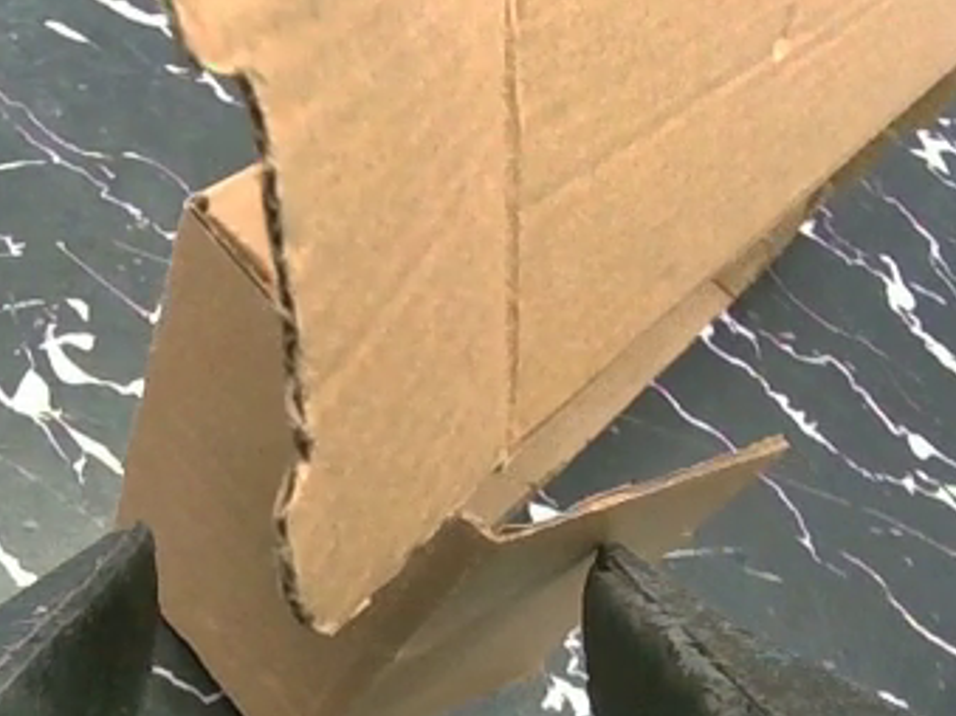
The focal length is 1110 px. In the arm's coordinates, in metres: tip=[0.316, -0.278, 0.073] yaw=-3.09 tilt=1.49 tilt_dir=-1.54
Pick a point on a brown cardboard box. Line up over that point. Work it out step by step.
Brown cardboard box: pixel (562, 15)
Going straight down, the gripper lands at: (363, 570)
Offset right in the picture ≈ -0.008 m, ignoring height (the point only appears right of the landing spot because of the viewpoint)
Offset up in the picture ≈ 0.013 m
Picture right, in the arm's axes = (cos(yaw), sin(yaw)) = (cos(-3.09), sin(-3.09)) = (-0.999, -0.052)
Picture up, in the arm's axes = (-sin(yaw), cos(yaw)) = (0.052, -0.999)
Move = offset right × picture right + offset up × picture up = -0.008 × (-0.999, -0.052) + 0.013 × (0.052, -0.999) = (0.009, -0.013) m
Goal = tip + move = (0.316, -0.278) + (0.009, -0.013) = (0.325, -0.291) m
Distance to move = √(0.009² + (-0.013)²) = 0.016 m
Lined up before moving (within 0.02 m)? 0.016 < 0.02, so yes
